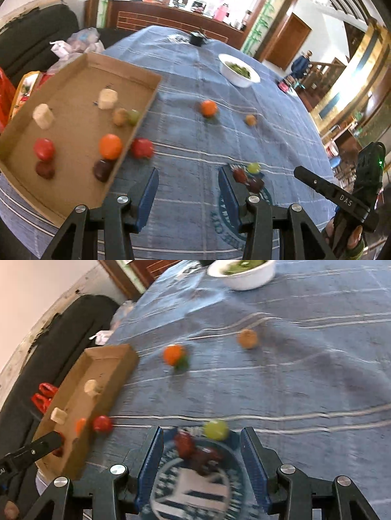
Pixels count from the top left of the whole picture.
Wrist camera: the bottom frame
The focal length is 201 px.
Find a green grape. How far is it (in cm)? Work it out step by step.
Location: (216, 429)
Opposite edges: (202, 430), (229, 430)
Size in the image = 229 - 202 = 27 px
Real size ~ 2.7 cm
Depth = focal length * real size / size in the image = 201 * 2.7 / 27 = 20.1 cm
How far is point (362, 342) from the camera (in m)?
0.183
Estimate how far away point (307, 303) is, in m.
0.265
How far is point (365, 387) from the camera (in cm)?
14.4
